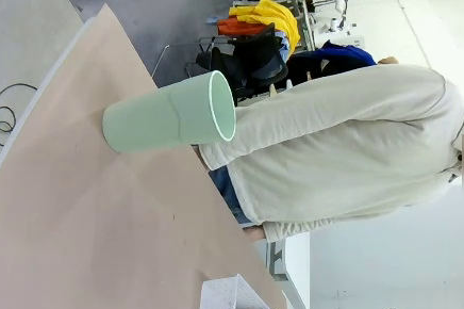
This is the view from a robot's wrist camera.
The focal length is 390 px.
Planning a pinch grasp: is the pale green cup at (189, 111) narrower than the 1.3 in finger gap? Write 1 for yes and 0 for no.
=> 0
What depth does the camera see the pale green cup at (189, 111) at (inches)? Just the number.
=> 16.7
How long is the pale green cup at (189, 111) in reality (inches)? Just the number.
=> 6.7
